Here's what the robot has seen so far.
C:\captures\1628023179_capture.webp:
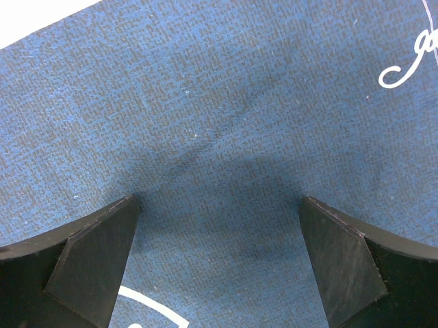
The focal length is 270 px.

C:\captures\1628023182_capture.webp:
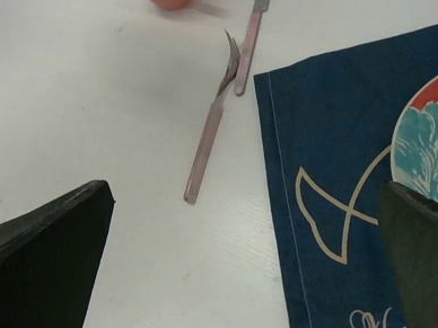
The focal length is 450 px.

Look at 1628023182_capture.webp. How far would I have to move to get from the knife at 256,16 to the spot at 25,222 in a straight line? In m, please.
approx. 0.482 m
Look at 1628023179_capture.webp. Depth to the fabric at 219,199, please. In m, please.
approx. 0.148 m
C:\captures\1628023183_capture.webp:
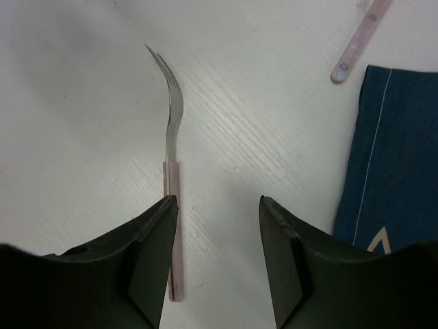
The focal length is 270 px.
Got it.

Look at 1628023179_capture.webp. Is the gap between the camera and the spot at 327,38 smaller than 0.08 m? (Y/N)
N
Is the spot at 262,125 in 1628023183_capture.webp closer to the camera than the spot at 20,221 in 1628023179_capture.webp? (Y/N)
N
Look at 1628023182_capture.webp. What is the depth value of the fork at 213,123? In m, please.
approx. 0.501 m
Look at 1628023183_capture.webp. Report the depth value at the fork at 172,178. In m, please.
approx. 0.232 m
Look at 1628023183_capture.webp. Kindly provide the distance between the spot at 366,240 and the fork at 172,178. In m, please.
approx. 0.162 m
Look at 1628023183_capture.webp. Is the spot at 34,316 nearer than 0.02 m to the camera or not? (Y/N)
N
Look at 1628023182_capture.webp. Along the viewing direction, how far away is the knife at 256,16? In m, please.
approx. 0.537 m
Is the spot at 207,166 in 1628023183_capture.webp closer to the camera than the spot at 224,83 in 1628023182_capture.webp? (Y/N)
Y
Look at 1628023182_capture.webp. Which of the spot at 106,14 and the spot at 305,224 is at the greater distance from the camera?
the spot at 106,14
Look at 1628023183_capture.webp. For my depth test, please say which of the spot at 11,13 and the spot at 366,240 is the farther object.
the spot at 11,13
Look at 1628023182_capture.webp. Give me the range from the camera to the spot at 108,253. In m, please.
approx. 0.485 m
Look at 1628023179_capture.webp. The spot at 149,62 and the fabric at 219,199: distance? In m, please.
approx. 0.081 m
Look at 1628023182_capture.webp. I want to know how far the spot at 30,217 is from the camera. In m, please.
approx. 0.111 m
